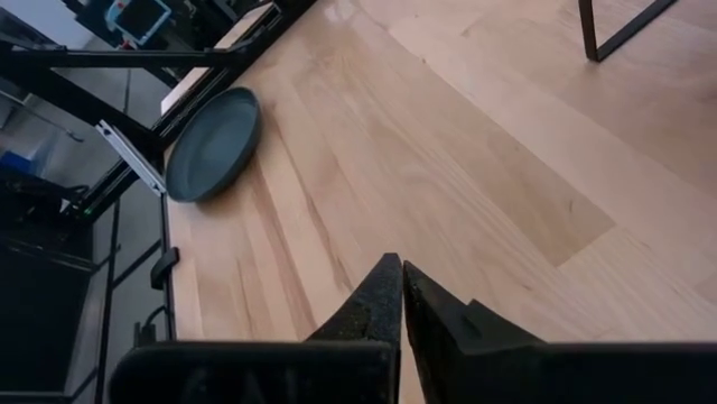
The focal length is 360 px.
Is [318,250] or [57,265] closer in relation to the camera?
[318,250]

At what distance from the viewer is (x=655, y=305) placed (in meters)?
0.207

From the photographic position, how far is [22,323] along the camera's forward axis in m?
2.097

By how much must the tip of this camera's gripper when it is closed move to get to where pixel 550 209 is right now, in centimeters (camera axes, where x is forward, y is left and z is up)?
(15.2, -12.6, 1.5)

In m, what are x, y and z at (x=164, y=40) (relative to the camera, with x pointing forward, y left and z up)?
(2.393, 1.308, 1.086)

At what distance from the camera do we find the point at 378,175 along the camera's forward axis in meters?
0.362

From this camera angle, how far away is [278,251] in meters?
0.392

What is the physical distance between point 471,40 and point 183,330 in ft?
1.488

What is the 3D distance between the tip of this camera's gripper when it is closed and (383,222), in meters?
0.226

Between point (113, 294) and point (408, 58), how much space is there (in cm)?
260.7

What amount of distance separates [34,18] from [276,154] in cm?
463.7

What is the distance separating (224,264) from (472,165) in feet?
0.996

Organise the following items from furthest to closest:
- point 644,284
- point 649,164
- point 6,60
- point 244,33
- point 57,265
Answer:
point 57,265
point 244,33
point 6,60
point 649,164
point 644,284

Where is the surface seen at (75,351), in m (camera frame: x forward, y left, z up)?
(2.245, 1.782, -0.916)

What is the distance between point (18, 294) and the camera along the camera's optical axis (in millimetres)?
2155

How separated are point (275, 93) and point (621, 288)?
1.568 ft

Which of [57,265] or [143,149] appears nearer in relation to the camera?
[143,149]

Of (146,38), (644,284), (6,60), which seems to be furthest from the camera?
(146,38)

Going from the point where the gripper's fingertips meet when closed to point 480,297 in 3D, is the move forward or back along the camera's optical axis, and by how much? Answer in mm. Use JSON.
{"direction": "forward", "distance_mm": 152}

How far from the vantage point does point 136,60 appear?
1.811 feet

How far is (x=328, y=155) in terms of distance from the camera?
16.28 inches

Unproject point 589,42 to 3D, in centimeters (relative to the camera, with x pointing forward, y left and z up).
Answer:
(27.7, -17.6, 12.5)

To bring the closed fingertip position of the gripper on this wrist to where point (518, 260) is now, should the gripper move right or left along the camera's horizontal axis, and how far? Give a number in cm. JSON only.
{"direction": "right", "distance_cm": 10.1}

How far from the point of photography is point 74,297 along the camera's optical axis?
95.20 inches

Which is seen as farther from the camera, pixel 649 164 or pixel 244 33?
pixel 244 33

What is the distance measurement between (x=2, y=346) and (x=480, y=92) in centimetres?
276.8

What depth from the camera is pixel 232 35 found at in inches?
28.07
